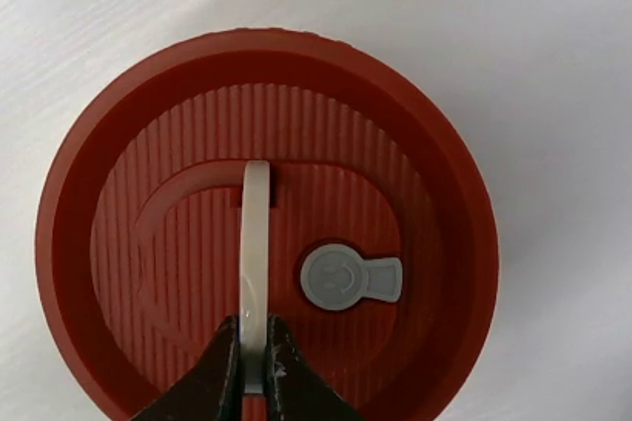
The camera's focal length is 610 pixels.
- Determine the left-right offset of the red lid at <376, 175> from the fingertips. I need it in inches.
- 1.2 inches to the right.
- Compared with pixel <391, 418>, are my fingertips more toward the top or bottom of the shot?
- Top.
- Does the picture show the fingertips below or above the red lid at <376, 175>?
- Below.
